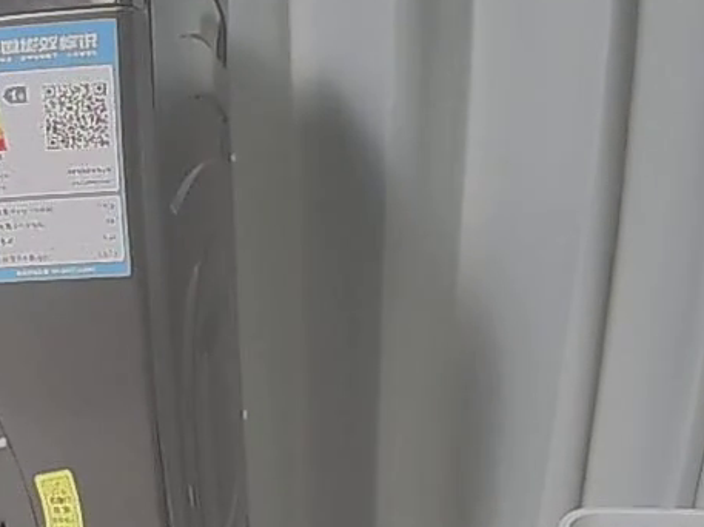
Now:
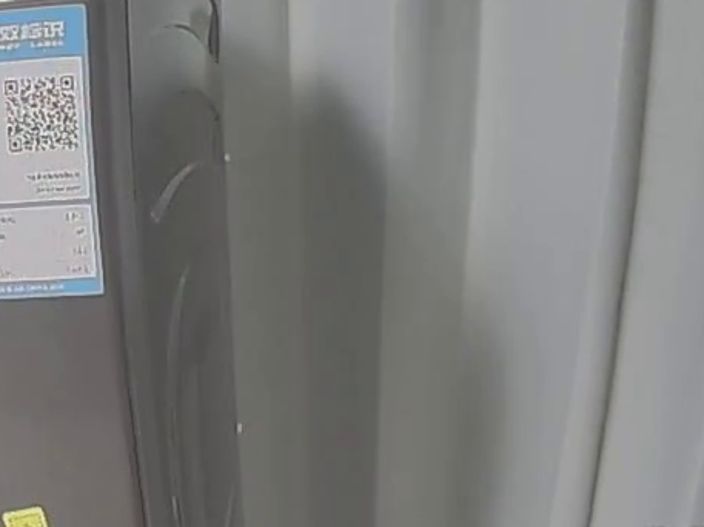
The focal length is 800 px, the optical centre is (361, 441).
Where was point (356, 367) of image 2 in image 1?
[355, 358]
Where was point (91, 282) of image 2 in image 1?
[119, 266]
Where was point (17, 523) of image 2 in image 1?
[48, 484]
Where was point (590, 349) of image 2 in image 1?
[580, 340]
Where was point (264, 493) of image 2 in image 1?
[266, 481]
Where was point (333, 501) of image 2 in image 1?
[333, 488]
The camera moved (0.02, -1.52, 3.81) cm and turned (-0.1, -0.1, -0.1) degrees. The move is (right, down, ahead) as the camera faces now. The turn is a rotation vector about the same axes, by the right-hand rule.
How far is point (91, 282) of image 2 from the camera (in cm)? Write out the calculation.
Match in image 1: (119, 266)
Lens distortion: too large to triangulate
Estimated depth ≈ 30.1 cm
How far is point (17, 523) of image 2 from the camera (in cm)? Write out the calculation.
Match in image 1: (48, 484)
Lens distortion: too large to triangulate
Estimated depth ≈ 34.1 cm
